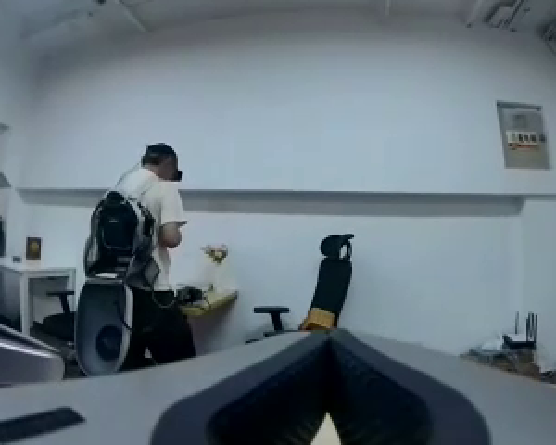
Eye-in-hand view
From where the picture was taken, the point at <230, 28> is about 2.16 metres away.
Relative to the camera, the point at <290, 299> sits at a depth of 1.99 metres.
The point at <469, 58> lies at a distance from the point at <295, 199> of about 1.84 metres.
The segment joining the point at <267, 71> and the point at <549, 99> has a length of 2.40 metres.
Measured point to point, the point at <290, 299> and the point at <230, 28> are 2.32 metres apart.
